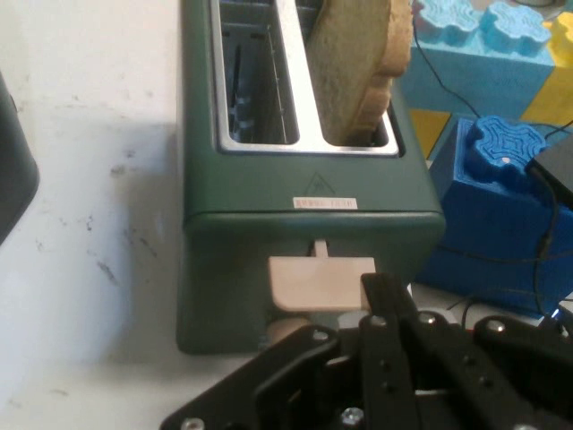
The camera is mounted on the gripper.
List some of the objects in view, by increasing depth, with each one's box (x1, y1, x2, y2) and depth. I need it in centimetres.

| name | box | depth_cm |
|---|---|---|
| green toaster | [176, 0, 445, 353] | 25.3 |
| bread slice | [307, 0, 412, 145] | 30.4 |
| black plastic object | [0, 73, 38, 244] | 37.6 |
| light blue toy block | [401, 0, 554, 119] | 104.1 |
| yellow toy block | [410, 109, 451, 159] | 116.9 |

